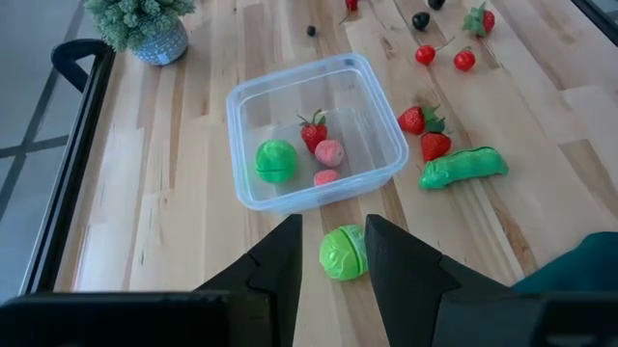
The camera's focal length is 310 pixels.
Input: How far would the fingers have to move in a straight line to touch the green pod at pixel (462, 166)? No need to be exact.
Output: 10 inches
Input: Follow the gripper's pointing line: does it get within 0.4 inches of the strawberry at pixel (313, 132)? (Y/N)
Output: N
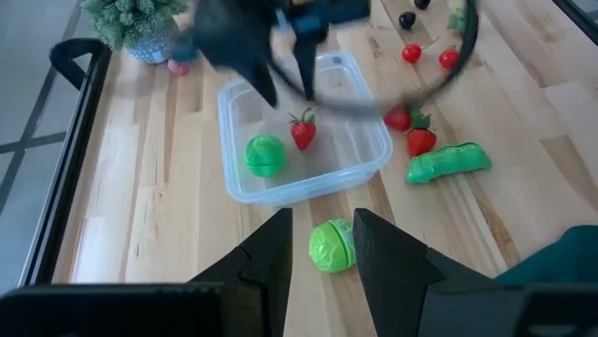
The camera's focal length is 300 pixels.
Input: How far would the fingers have to move in a straight line to touch the tupperware? No need to be exact.
Output: 11 inches
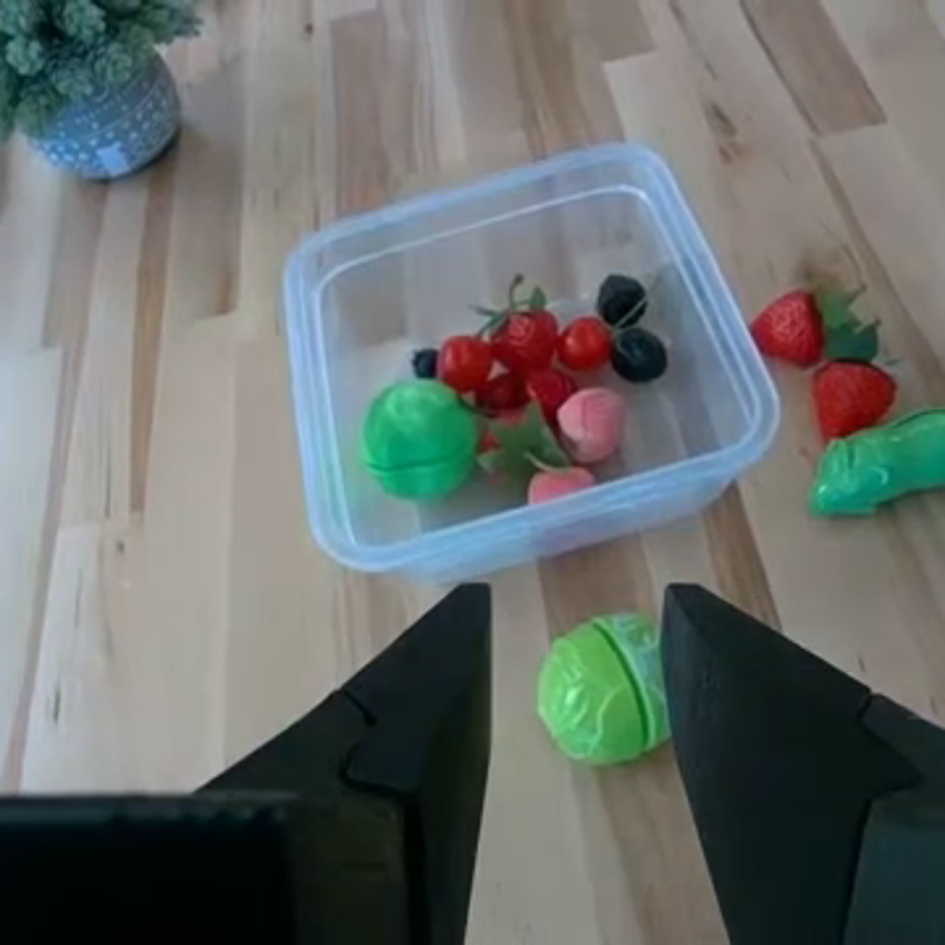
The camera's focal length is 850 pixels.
Input: How far would the fingers have to move in a straight line to touch the tupperware? No need to be exact.
Output: 11 inches
